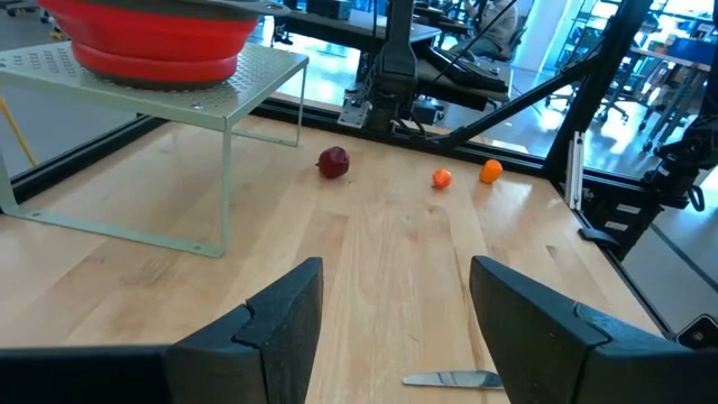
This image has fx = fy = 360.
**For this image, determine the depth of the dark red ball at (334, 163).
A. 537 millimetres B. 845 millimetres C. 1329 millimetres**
A

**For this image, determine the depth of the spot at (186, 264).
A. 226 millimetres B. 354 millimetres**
B

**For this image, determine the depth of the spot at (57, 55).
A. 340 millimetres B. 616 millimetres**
A

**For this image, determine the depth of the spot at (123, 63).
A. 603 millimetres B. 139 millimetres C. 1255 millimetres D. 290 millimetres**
D

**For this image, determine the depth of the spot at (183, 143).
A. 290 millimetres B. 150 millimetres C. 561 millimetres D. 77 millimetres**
C

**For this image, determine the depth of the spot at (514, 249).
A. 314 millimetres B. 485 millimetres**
B

